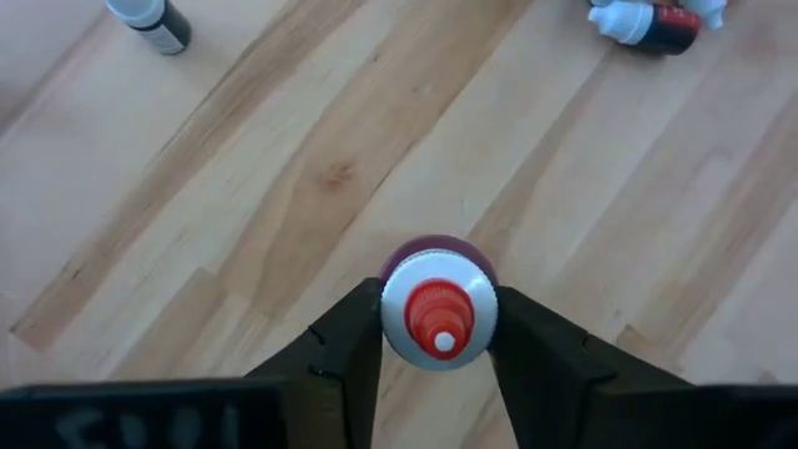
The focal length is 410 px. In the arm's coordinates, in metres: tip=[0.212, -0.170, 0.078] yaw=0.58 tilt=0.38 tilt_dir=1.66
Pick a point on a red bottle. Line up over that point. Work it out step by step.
Red bottle: at (438, 311)
Spot straight below the gripper: (439, 300)
Error right in the image: about -0.007 m
Error up in the image: about 0.002 m
Image right, in the arm's axes = (cos(yaw), sin(yaw)) = (cos(0.58), sin(0.58)) = (0.836, 0.548)
Image up, in the arm's axes = (-sin(yaw), cos(yaw)) = (-0.548, 0.836)
Move = error right * image right + error up * image up = -0.007 * (0.836, 0.548) + 0.002 * (-0.548, 0.836) = (-0.007, -0.002) m
New position = tip + move = (0.212, -0.170) + (-0.007, -0.002) = (0.205, -0.172) m
Length of the move = sqrt((-0.007)^2 + (-0.002)^2) = 0.007 m
Lined up already (within 0.02 m)? 0.007 < 0.02, so yes
